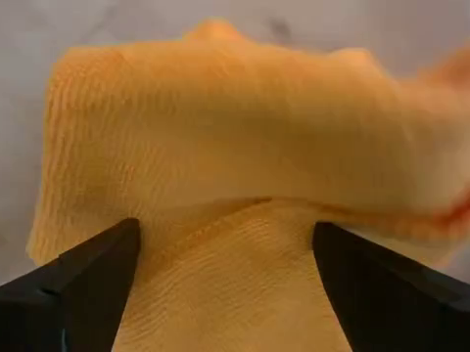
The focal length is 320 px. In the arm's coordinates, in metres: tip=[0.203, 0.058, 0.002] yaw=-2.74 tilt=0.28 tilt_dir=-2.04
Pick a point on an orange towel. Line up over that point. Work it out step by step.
Orange towel: at (227, 243)
Spot straight below the gripper: (229, 229)
Offset right in the picture ≈ -0.001 m
Offset up in the picture ≈ -0.005 m
Picture right, in the arm's axes = (cos(yaw), sin(yaw)) = (cos(-2.74), sin(-2.74)) = (-0.920, -0.391)
Picture up, in the arm's axes = (-sin(yaw), cos(yaw)) = (0.391, -0.920)
Move = offset right × picture right + offset up × picture up = -0.001 × (-0.920, -0.391) + (-0.005) × (0.391, -0.920) = (-0.001, 0.005) m
Goal = tip + move = (0.203, 0.058) + (-0.001, 0.005) = (0.202, 0.063) m
Distance to move = √((-0.001)² + 0.005²) = 0.005 m
Lined up before the move (within 0.02 m)? 0.005 < 0.02, so yes
